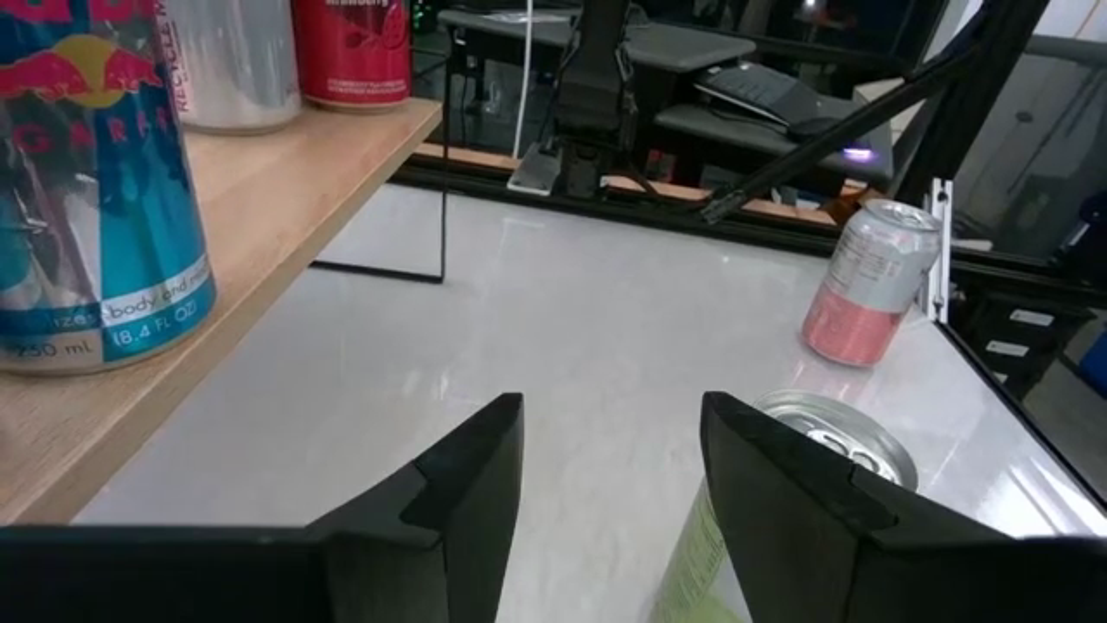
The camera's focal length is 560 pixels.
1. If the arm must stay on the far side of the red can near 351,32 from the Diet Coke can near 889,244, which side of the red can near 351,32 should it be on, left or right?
left
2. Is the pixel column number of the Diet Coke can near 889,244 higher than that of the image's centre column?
yes
